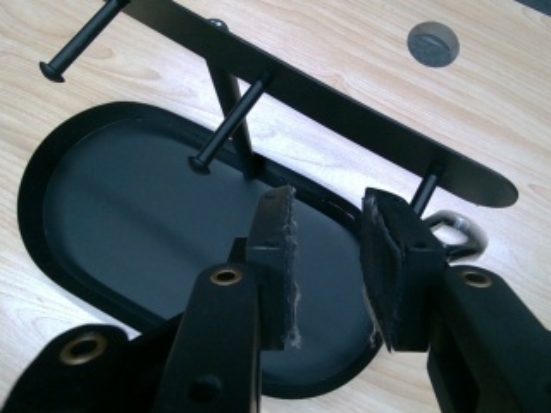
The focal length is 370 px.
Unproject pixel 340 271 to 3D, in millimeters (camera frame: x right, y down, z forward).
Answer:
(52, 52, 297)

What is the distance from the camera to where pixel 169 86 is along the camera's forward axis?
0.340m

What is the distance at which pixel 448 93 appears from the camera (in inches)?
13.15

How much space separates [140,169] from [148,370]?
10.87 inches

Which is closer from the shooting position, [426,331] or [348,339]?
[426,331]

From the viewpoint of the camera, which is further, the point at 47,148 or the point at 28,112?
the point at 28,112

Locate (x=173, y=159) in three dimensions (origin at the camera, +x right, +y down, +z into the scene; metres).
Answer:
(-0.086, -0.040, 0.321)

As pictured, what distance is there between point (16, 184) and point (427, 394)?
14.69 inches

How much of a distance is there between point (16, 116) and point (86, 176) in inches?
3.48

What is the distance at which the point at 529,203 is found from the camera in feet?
1.016

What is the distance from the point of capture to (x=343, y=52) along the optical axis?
1.130 feet

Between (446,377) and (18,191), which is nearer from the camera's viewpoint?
(446,377)

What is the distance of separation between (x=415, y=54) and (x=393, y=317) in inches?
13.05

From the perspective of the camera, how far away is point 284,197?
10.3 cm

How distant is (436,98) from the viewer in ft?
1.093

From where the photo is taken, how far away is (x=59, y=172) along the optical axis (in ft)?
1.051

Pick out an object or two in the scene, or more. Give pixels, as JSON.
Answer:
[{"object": "silver ring", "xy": [451, 233]}]

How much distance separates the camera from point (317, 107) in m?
0.129
